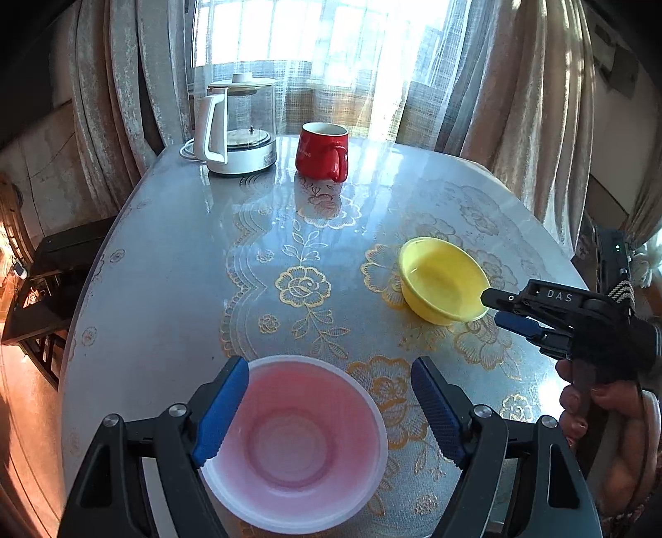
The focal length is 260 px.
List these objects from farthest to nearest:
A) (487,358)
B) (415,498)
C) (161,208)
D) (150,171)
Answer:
1. (150,171)
2. (161,208)
3. (487,358)
4. (415,498)

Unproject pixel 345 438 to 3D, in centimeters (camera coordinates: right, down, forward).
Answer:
(1.2, 10.8, 16.2)

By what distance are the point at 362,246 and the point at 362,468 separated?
0.253 meters

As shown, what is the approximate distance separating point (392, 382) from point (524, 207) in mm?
700

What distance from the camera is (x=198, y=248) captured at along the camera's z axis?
281mm

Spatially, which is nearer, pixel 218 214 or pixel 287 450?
pixel 287 450

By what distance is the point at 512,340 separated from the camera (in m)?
0.261

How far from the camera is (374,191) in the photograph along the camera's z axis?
0.415 metres

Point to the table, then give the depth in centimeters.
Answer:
[186, 248], 27.8 centimeters

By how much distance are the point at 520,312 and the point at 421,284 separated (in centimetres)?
13.1

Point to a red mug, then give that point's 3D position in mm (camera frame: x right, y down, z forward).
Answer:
[323, 151], at (-9, -217, 362)

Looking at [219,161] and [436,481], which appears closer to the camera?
[436,481]

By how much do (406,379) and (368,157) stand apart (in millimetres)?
478

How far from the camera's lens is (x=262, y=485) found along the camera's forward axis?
0.137 meters

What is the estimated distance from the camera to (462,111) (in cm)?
71.2

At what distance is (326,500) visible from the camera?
0.409 ft

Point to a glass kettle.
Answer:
[240, 128]

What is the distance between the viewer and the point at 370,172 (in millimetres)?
464

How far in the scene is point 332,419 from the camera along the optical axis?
0.172 m

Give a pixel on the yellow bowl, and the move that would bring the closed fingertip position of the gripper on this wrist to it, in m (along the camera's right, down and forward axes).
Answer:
(443,282), offset (0.142, -0.043, 0.163)

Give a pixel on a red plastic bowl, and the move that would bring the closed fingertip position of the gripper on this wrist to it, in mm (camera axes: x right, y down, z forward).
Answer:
(294, 443), offset (-27, 86, 41)

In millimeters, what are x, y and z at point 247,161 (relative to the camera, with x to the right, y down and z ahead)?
(-135, -211, 369)
